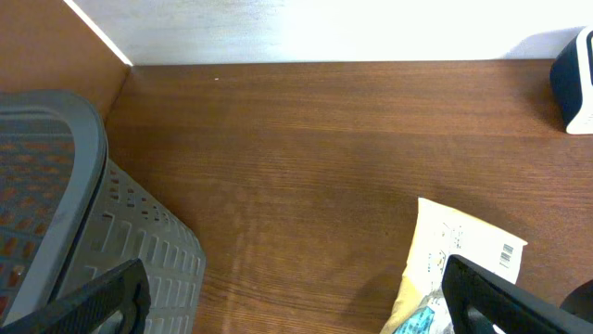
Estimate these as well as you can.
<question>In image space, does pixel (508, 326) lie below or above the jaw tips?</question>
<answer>below</answer>
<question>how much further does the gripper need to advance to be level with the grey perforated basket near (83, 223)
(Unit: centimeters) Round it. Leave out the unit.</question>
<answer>7</answer>
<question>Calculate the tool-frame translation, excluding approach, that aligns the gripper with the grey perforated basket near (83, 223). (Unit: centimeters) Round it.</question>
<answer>13 left and 3 down</answer>
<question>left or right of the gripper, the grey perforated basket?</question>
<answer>left</answer>
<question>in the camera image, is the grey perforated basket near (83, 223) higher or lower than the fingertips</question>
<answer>higher</answer>
